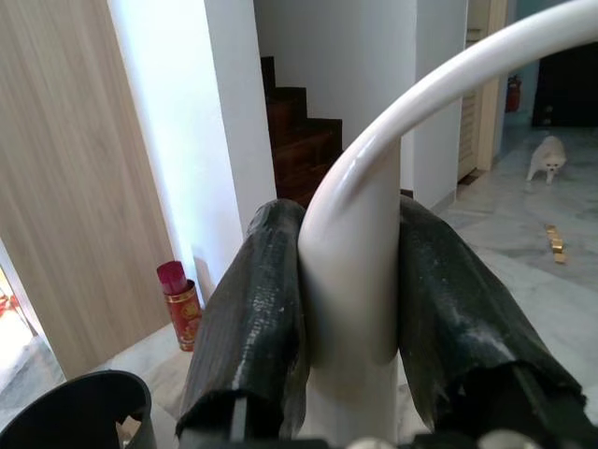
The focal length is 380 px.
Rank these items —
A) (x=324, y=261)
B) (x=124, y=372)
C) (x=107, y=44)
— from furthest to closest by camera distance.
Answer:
(x=107, y=44), (x=124, y=372), (x=324, y=261)

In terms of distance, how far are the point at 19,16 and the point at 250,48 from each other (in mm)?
592

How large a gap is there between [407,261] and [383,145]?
2.1cm

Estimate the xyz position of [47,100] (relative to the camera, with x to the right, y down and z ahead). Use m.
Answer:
(-0.679, -0.319, 1.015)

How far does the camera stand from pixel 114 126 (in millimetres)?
1149

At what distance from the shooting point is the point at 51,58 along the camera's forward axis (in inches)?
39.74

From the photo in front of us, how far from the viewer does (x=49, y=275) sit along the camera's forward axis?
3.611 ft

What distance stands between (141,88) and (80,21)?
0.223m

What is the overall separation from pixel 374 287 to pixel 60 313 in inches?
52.52

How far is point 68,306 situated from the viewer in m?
1.158

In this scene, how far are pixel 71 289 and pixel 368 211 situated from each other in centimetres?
132.0

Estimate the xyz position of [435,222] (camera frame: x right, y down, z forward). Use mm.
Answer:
(27, 1, 75)

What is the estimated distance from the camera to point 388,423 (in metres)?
0.084

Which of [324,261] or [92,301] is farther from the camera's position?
[92,301]

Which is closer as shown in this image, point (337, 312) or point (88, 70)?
point (337, 312)

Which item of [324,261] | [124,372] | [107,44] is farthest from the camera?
[107,44]

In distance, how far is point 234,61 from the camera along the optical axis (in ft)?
2.951

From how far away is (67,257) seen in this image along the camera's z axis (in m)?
1.127

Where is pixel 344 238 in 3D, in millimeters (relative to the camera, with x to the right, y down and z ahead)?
(8, 3, 65)

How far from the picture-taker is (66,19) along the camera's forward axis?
102.2cm

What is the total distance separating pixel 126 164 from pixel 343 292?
1.274m

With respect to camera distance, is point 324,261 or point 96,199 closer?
point 324,261

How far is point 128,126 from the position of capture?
3.868ft
